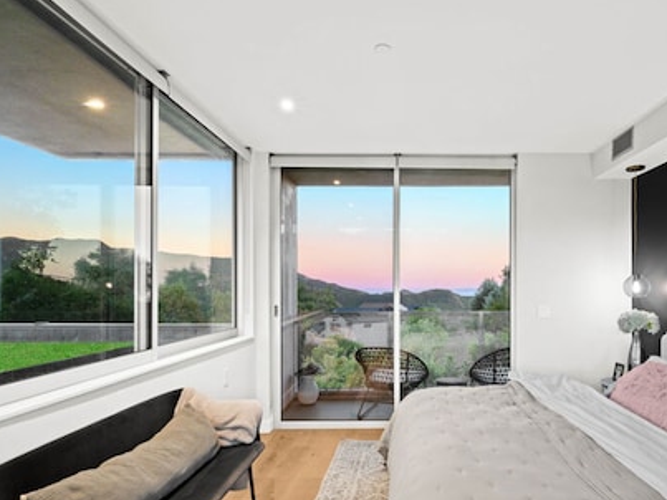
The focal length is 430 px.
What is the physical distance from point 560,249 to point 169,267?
339 centimetres

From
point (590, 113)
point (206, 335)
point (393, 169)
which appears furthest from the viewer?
point (393, 169)

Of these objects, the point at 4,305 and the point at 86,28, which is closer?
the point at 4,305

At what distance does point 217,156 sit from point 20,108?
1.99 metres

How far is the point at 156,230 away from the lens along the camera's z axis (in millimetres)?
2959

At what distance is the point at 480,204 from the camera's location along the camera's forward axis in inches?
170

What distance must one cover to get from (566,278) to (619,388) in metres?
1.62

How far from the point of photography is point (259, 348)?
438 centimetres

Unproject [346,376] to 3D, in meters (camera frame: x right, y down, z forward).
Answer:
(0.17, 1.33, 4.43)

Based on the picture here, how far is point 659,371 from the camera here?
7.48ft

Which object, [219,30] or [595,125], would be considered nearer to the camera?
[219,30]

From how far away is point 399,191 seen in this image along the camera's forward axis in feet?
14.4

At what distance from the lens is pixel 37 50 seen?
224 cm

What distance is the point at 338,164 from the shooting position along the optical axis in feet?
14.5

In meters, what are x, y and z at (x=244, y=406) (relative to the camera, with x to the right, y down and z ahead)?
(-0.55, 1.02, 2.83)

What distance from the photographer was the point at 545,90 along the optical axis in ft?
8.94

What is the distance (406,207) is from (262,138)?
1486mm

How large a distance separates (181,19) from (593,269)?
3794 mm

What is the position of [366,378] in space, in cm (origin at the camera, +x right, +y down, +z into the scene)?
(37, 134, 435)

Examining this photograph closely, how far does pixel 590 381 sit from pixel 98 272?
408 centimetres

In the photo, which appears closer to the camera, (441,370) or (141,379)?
(141,379)

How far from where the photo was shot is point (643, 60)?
2280 millimetres

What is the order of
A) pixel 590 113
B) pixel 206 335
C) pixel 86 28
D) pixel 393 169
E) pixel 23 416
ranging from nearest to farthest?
pixel 23 416 → pixel 86 28 → pixel 590 113 → pixel 206 335 → pixel 393 169
